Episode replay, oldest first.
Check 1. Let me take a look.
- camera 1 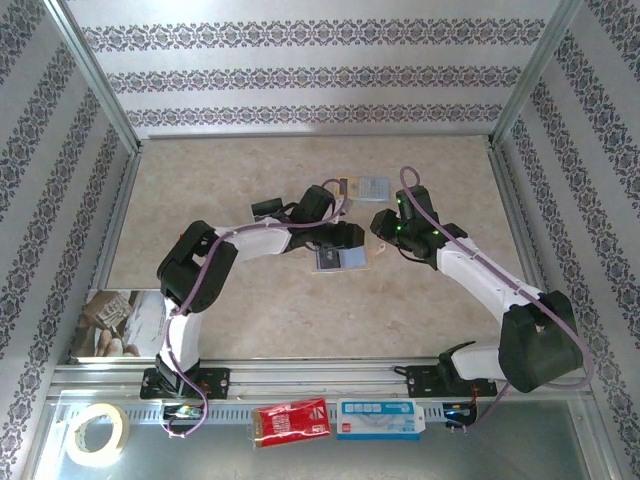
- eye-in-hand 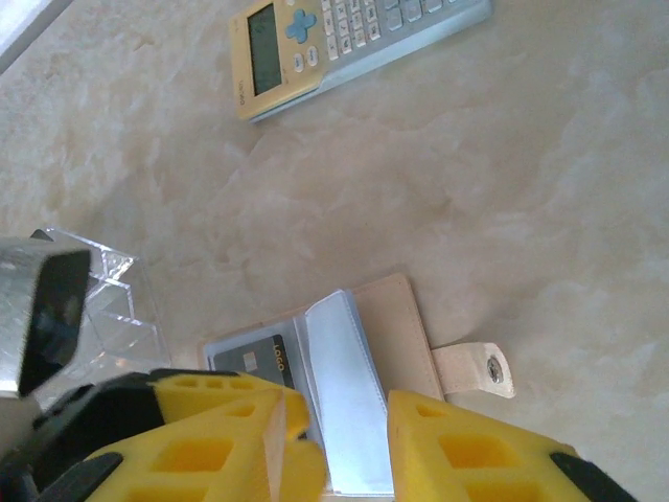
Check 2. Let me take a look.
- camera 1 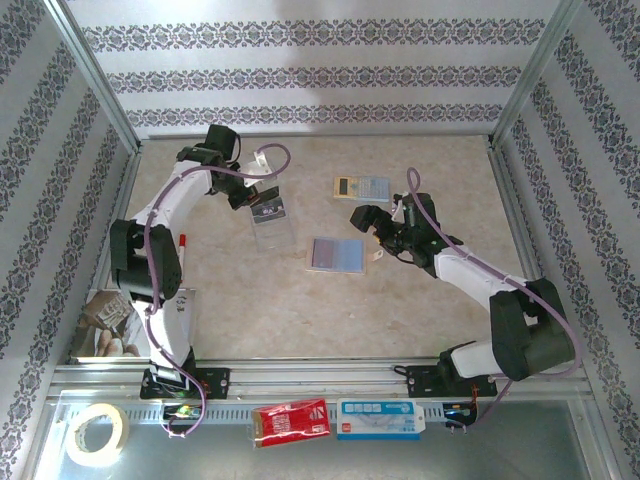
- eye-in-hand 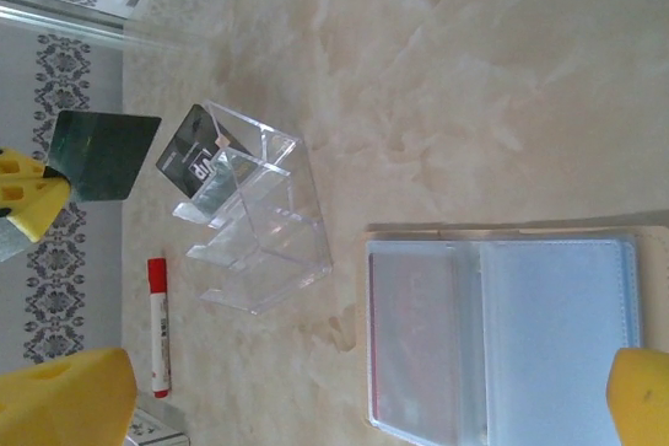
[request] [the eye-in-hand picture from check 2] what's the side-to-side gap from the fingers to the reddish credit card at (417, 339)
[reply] I'd say 0.9 inches right.
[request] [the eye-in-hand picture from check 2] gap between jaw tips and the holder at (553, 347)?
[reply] The gap is 4.3 inches.
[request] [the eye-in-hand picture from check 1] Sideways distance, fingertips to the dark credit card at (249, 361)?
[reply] Something like 2.1 inches left.
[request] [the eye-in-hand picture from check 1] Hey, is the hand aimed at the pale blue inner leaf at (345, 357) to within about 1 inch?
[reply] no
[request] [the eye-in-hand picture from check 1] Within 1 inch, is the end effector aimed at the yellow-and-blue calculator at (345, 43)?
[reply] no
